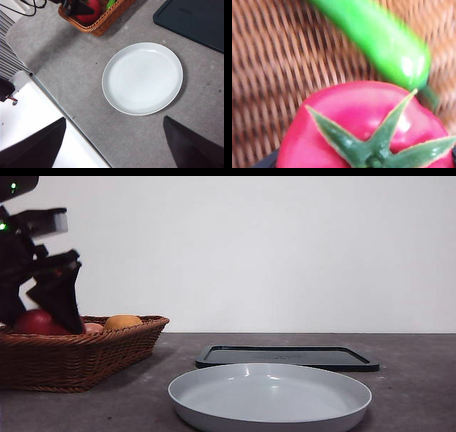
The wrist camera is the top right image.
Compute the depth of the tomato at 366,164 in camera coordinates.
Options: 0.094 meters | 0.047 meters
0.094 meters
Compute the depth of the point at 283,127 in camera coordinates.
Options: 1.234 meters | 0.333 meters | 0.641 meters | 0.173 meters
0.173 meters
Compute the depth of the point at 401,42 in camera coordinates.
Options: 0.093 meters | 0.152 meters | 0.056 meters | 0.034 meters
0.152 meters
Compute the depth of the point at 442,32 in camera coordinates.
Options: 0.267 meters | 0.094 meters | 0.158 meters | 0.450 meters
0.158 meters
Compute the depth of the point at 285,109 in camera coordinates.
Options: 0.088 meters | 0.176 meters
0.176 meters
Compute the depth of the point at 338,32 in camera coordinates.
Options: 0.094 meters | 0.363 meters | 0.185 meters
0.185 meters
